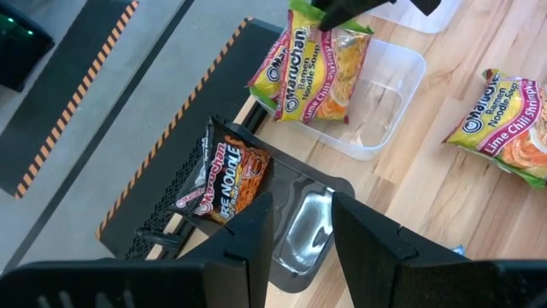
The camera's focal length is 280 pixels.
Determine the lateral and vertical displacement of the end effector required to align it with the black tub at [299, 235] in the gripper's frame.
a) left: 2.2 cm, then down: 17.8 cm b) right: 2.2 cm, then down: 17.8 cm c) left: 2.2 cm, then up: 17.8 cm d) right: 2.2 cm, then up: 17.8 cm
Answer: b)
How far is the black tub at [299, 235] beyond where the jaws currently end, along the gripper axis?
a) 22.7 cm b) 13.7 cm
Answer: a)
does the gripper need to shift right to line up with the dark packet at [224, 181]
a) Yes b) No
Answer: b)
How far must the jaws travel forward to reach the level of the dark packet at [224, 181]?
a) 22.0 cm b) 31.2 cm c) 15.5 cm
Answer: a)
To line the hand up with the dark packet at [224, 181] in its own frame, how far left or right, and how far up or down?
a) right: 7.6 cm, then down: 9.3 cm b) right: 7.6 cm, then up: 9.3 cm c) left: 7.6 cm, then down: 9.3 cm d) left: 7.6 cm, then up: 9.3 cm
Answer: c)
